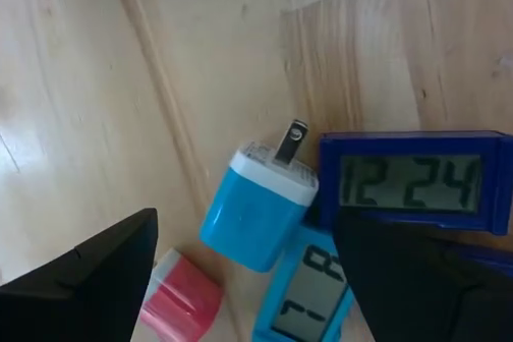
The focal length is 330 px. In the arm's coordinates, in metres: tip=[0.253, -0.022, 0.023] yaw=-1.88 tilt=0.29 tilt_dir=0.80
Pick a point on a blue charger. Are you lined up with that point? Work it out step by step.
Blue charger: pixel (257, 209)
Going straight down, the gripper lands at: (251, 210)
Offset right in the image ≈ 0.002 m
Offset up in the image ≈ 0.001 m
Image right, in the arm's axes = (cos(yaw), sin(yaw)) = (cos(-1.88), sin(-1.88)) = (-0.304, -0.953)
Image up, in the arm's axes = (-sin(yaw), cos(yaw)) = (0.953, -0.304)
Move = offset right × image right + offset up × image up = 0.002 × (-0.304, -0.953) + 0.001 × (0.953, -0.304) = (0.000, -0.002) m
Target = tip + move = (0.253, -0.022) + (0.000, -0.002) = (0.253, -0.024) m
Length of the move = √(0.000² + (-0.002)²) = 0.002 m
Lined up (within 0.02 m)? 0.002 < 0.02, so yes
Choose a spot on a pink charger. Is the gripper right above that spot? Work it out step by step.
Pink charger: pixel (183, 300)
Going straight down, the gripper lands at: (251, 210)
Offset right in the image ≈ -0.029 m
Offset up in the image ≈ -0.047 m
Image right, in the arm's axes = (cos(yaw), sin(yaw)) = (cos(-1.88), sin(-1.88)) = (-0.304, -0.953)
Image up, in the arm's axes = (-sin(yaw), cos(yaw)) = (0.953, -0.304)
Move = offset right × image right + offset up × image up = -0.029 × (-0.304, -0.953) + (-0.047) × (0.953, -0.304) = (-0.036, 0.042) m
Target = tip + move = (0.253, -0.022) + (-0.036, 0.042) = (0.217, 0.020) m
Length of the move = √((-0.036)² + 0.042²) = 0.055 m
Lined up (within 0.02 m)? 0.055 ≥ 0.02, so no
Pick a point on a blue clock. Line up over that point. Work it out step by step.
Blue clock: pixel (412, 182)
Going straight down, the gripper lands at: (251, 210)
Offset right in the image ≈ 0.056 m
Offset up in the image ≈ 0.009 m
Image right, in the arm's axes = (cos(yaw), sin(yaw)) = (cos(-1.88), sin(-1.88)) = (-0.304, -0.953)
Image up, in the arm's axes = (-sin(yaw), cos(yaw)) = (0.953, -0.304)
Move = offset right × image right + offset up × image up = 0.056 × (-0.304, -0.953) + 0.009 × (0.953, -0.304) = (-0.008, -0.056) m
Target = tip + move = (0.253, -0.022) + (-0.008, -0.056) = (0.245, -0.078) m
Length of the move = √((-0.008)² + (-0.056)²) = 0.057 m
Lined up before the move (within 0.02 m)? 0.057 ≥ 0.02, so no
